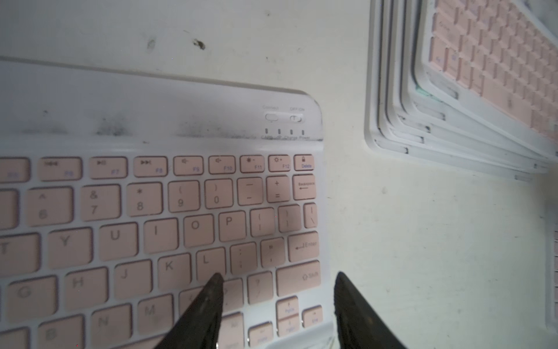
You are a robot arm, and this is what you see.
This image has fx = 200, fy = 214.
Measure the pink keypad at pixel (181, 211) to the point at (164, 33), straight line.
8.3 cm.

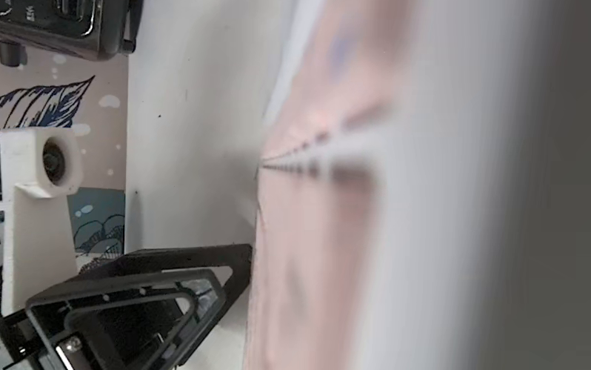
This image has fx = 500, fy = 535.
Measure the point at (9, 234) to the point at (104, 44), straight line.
38.1 cm.

